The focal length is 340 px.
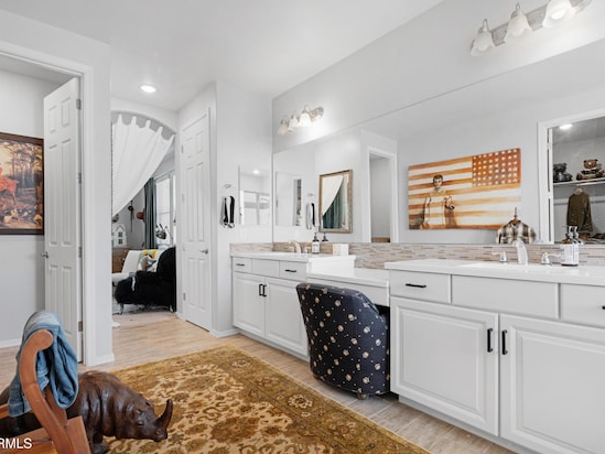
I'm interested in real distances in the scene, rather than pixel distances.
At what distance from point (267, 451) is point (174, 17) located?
292 cm

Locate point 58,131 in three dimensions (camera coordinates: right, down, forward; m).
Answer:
(-2.19, -0.86, 3.09)

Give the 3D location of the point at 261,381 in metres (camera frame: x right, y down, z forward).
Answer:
(-0.28, 1.08, 2.38)

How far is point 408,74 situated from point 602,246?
168 cm

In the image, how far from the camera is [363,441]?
1.68 m

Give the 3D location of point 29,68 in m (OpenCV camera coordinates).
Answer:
(-2.65, -1.53, 3.35)

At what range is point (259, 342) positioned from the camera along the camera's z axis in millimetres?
3326

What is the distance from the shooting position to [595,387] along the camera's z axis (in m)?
1.33

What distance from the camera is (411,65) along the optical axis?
256 centimetres

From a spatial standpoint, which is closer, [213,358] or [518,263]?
[518,263]

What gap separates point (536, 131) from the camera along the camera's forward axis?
200 centimetres

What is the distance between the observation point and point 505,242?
2125mm

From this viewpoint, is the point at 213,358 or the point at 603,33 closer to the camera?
the point at 603,33

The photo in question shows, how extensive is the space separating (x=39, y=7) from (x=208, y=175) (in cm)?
184

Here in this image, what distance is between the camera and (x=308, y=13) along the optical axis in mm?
2529

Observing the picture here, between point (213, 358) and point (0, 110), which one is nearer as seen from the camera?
point (213, 358)

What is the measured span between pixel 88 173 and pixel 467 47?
3.01 meters

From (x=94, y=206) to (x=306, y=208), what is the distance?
6.33 feet

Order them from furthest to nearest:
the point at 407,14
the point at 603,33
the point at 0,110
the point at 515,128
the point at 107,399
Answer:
1. the point at 0,110
2. the point at 407,14
3. the point at 515,128
4. the point at 603,33
5. the point at 107,399

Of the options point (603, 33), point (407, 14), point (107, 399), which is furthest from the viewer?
point (407, 14)

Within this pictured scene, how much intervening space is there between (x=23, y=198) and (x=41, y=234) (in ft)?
1.24

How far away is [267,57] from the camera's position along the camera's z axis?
3155 mm

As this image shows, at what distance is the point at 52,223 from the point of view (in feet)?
10.5
